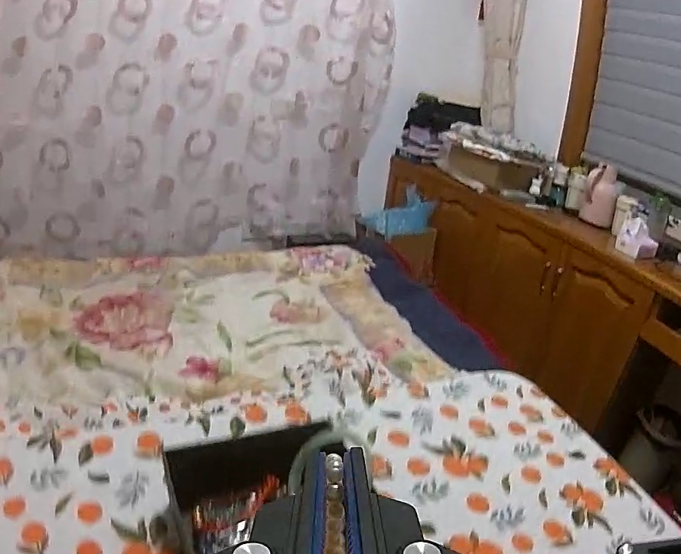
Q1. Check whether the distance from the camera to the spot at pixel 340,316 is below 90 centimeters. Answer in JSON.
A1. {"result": false}

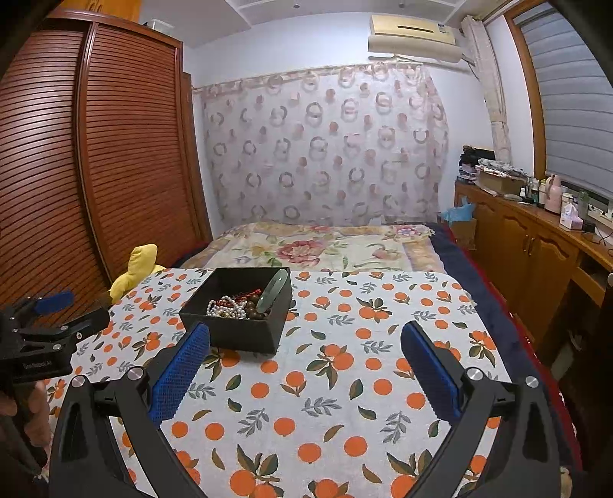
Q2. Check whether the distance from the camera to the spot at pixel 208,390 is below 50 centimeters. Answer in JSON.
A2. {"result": true}

